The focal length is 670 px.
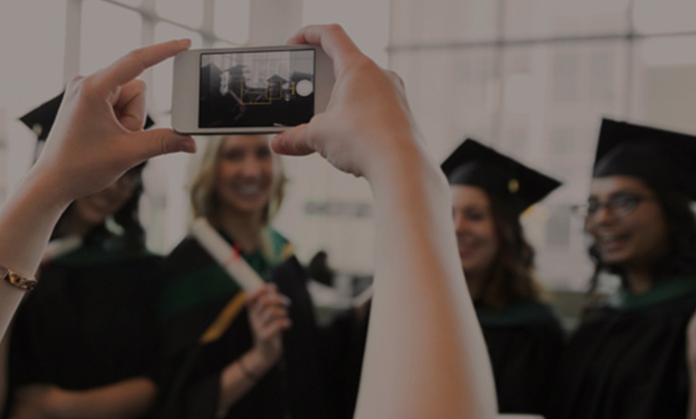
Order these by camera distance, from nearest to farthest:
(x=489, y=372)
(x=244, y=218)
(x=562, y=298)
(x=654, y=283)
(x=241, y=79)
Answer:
(x=489, y=372) < (x=241, y=79) < (x=654, y=283) < (x=244, y=218) < (x=562, y=298)

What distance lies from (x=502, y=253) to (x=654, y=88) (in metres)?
2.65

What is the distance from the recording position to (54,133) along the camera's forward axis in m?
0.69

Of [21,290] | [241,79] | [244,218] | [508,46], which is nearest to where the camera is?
[21,290]

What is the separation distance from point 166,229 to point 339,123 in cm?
445

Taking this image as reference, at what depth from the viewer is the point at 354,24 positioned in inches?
221

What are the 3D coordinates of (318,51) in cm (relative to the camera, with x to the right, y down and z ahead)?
(-3, -18, 76)

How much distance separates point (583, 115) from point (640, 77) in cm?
45

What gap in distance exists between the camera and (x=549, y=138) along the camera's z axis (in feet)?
15.7

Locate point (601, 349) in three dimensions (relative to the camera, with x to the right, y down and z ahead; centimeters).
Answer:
(89, 49, 235)

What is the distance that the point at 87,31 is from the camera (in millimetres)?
4375

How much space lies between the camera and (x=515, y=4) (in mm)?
5043

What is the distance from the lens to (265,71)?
0.81 meters

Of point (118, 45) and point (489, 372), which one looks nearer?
point (489, 372)

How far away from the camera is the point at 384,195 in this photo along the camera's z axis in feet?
1.42

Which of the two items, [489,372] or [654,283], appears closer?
[489,372]

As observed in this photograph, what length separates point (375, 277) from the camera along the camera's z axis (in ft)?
1.40

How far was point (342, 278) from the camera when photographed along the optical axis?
5.51 meters

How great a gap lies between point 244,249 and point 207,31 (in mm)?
2822

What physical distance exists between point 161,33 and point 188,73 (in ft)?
13.4

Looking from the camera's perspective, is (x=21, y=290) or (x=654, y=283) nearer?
(x=21, y=290)

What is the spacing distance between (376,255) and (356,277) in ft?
15.1

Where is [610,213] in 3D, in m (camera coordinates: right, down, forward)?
(0.93, 0.01, 2.39)
